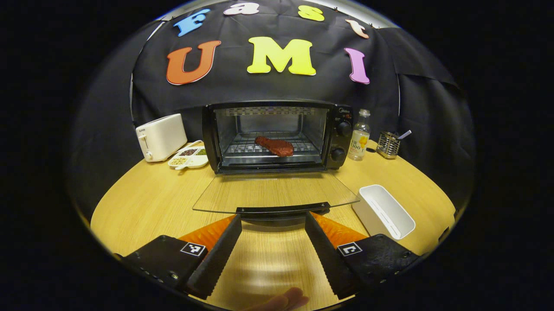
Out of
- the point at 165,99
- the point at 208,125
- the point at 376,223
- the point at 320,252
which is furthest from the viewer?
the point at 165,99

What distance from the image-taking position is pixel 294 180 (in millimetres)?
328

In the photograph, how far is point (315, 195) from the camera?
275mm

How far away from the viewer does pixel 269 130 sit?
52.0 cm

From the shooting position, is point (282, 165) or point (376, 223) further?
point (282, 165)

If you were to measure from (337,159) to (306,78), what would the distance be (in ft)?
1.610

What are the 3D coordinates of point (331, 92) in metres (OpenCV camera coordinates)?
(0.284, -0.378, 0.585)

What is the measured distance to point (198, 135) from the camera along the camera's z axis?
594 mm

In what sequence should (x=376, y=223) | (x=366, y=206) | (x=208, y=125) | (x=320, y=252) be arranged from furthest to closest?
(x=208, y=125), (x=366, y=206), (x=376, y=223), (x=320, y=252)

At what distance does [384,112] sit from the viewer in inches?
25.63

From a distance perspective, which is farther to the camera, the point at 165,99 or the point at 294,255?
the point at 165,99

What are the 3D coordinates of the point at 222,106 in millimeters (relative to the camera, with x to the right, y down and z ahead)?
(-104, -116, 240)

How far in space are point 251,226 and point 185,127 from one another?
2.009ft

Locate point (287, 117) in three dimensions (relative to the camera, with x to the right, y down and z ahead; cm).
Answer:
(4.7, -17.7, 50.6)

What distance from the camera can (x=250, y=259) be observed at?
0.147 meters

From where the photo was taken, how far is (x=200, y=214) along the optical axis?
0.214m

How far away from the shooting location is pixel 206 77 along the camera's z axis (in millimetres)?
478

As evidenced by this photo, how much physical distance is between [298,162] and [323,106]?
0.161 m

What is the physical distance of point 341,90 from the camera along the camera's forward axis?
0.583 meters

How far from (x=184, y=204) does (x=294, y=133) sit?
0.450 meters

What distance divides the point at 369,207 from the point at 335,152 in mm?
167

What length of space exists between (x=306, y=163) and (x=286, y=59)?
1.869ft
